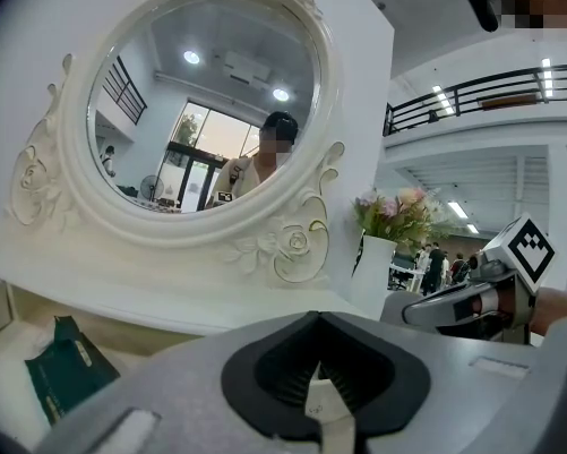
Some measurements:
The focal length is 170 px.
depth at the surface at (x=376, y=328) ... 7.2 centimeters.
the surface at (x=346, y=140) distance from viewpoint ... 38.0 centimeters.
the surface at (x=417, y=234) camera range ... 30.0 centimeters.
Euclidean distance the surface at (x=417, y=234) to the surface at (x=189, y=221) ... 43.3 centimeters.
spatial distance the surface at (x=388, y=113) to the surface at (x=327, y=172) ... 364.6 centimeters.
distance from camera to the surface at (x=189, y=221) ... 24.8 centimeters.
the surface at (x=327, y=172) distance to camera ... 32.9 centimeters.
